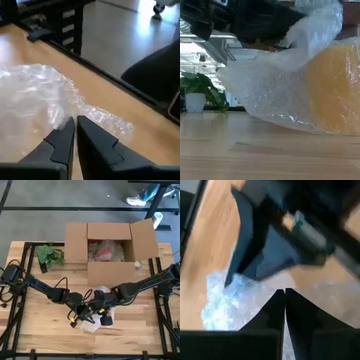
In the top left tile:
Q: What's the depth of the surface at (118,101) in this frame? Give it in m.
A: 0.291 meters
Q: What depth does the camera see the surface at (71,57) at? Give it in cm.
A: 37.7 centimeters
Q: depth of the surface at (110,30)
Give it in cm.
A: 193.3 centimeters
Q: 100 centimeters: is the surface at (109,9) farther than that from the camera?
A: yes
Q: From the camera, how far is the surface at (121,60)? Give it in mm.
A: 1569 millimeters
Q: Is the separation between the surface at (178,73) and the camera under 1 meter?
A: yes
